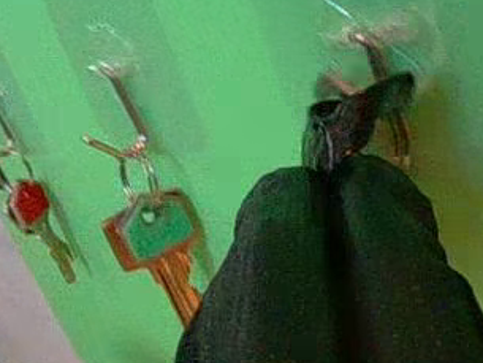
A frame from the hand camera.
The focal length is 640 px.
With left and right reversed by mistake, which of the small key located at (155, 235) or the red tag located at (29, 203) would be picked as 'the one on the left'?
the small key
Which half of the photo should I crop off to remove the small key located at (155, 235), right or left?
left
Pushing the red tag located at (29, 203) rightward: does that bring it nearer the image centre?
yes
